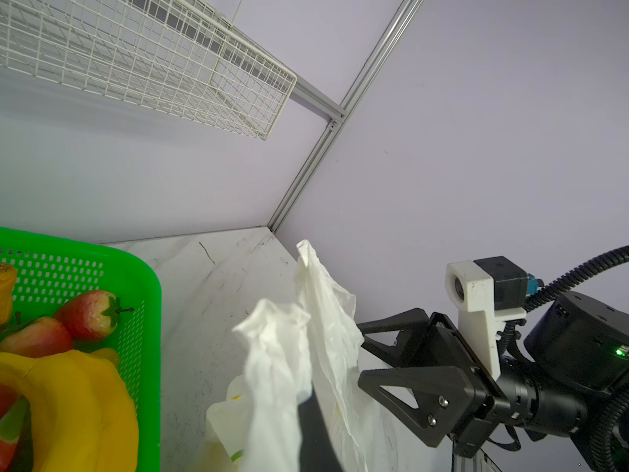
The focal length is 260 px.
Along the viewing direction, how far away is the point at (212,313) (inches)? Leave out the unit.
19.3
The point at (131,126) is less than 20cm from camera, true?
No.
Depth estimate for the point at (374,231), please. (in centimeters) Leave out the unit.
75.5
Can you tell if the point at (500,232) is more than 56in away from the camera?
No.
